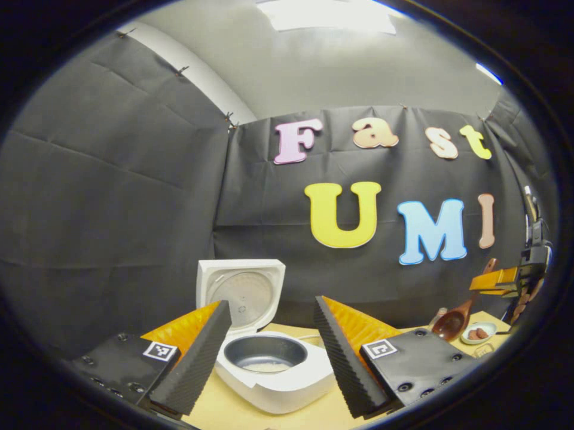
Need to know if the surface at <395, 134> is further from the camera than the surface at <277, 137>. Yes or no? No
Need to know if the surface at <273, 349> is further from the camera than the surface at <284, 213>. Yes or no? No
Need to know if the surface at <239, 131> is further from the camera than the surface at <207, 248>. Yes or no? Yes
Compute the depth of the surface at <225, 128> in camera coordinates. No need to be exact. 124 cm
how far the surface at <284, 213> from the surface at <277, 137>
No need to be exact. 58 cm
